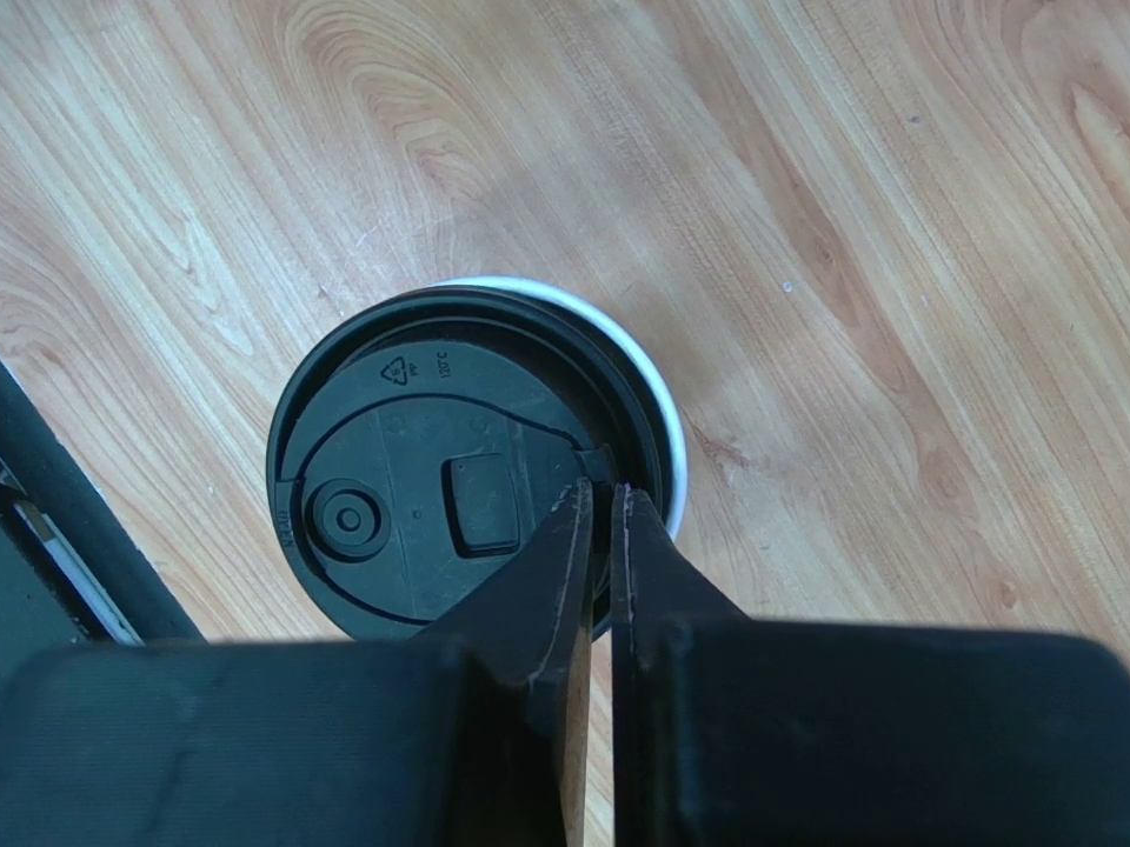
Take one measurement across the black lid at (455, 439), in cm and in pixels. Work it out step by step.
True size: about 8.2 cm
Edge pixels: (276, 524), (627, 360)
Size in the image = sqrt((627 - 276)^2 + (524 - 360)^2) = 387 px
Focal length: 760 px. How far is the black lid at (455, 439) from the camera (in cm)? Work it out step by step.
Distance = focal length * true size / size in the image = 760 * 8.2 / 387 = 16.1 cm
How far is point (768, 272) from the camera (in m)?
0.25
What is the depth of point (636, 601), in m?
0.09
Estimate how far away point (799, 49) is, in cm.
23.9
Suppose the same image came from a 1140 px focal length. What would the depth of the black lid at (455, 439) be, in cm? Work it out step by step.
Distance = focal length * true size / size in the image = 1140 * 8.2 / 387 = 24.2 cm
